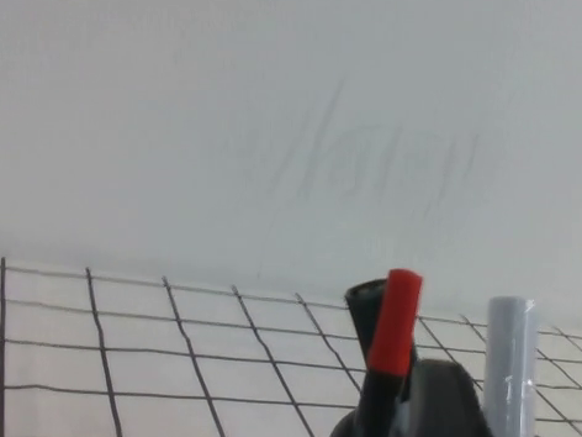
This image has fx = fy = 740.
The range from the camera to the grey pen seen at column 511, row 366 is 21.1 cm.
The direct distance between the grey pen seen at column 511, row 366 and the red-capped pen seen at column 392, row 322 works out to 4.9 cm.
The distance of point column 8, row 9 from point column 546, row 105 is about 35.1 cm.
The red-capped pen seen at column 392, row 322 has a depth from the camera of 18.4 cm.
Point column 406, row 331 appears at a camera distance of 18.4 cm.
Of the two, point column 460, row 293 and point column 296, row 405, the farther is point column 460, row 293.
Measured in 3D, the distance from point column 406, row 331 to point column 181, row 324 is 28.5 cm.
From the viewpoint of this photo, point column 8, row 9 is 40.6 cm away.
